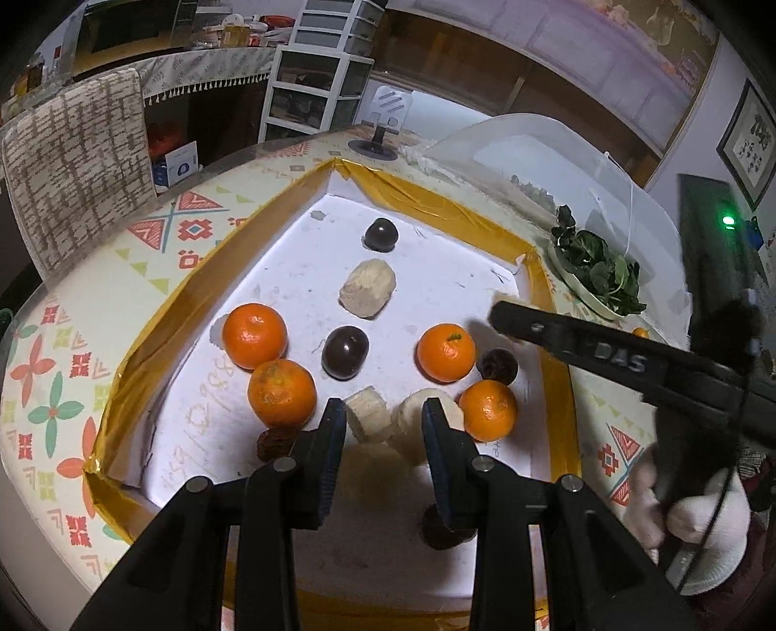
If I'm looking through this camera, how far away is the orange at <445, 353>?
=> 168 mm
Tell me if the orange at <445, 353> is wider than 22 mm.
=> Yes
